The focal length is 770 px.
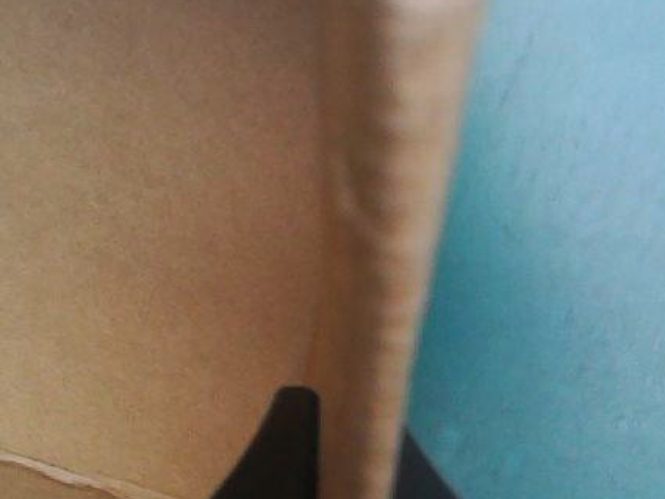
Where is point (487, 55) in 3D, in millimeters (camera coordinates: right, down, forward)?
(49, -61, 244)

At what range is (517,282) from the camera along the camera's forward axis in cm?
24.7

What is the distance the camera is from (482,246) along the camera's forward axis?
9.76 inches

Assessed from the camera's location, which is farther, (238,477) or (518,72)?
(518,72)

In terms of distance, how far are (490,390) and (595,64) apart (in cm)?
10.7

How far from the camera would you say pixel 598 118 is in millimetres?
239

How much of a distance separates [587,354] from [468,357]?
0.036m

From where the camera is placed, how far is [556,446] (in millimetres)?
247

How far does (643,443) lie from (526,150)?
98mm

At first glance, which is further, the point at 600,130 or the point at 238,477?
the point at 600,130

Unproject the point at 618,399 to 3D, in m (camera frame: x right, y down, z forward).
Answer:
(0.089, 0.047, 0.243)

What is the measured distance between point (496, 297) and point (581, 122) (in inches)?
2.38

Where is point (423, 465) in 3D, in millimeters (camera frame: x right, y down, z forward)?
(11, 27, 96)

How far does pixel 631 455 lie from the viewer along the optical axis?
243mm

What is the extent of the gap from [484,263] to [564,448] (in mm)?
63

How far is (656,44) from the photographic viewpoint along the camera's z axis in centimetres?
23.5

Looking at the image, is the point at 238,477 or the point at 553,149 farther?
the point at 553,149

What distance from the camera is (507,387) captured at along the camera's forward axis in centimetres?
24.9

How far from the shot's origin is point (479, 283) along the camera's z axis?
24.9 centimetres

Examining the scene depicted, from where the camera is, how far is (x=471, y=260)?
0.815 ft
